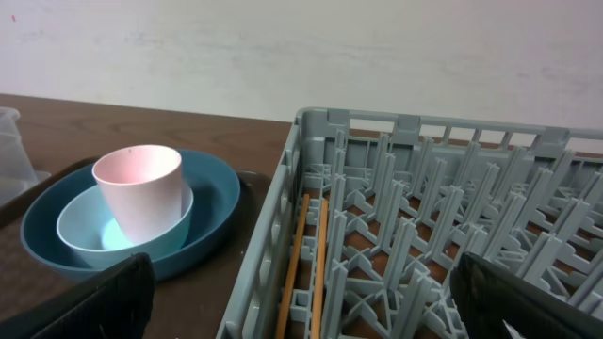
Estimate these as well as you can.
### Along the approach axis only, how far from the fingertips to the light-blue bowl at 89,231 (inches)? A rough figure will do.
~7in

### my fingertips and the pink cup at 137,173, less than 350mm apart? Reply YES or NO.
YES

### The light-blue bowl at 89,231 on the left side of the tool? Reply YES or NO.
YES

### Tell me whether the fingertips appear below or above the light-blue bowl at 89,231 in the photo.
below

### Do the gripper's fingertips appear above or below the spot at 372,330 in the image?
above

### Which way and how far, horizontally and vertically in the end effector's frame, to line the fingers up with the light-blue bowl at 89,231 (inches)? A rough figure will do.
left: 8in, down: 4in

